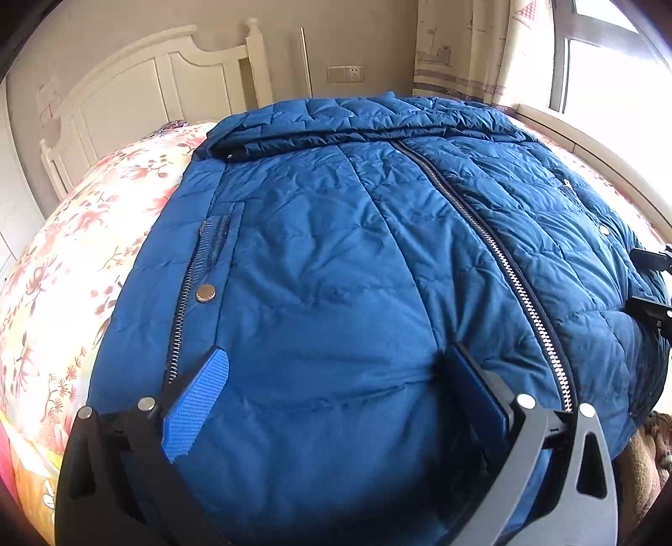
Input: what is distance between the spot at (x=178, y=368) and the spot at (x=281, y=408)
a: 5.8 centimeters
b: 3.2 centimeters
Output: a
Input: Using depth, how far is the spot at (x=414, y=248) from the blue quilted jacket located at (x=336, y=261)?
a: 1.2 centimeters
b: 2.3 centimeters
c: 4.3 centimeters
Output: c
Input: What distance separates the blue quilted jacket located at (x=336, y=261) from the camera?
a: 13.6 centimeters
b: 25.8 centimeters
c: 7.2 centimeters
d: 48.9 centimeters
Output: a
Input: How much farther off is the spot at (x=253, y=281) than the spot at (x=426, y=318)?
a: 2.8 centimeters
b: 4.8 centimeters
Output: a
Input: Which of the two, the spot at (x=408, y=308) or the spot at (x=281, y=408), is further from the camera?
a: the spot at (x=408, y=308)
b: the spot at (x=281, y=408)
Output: a
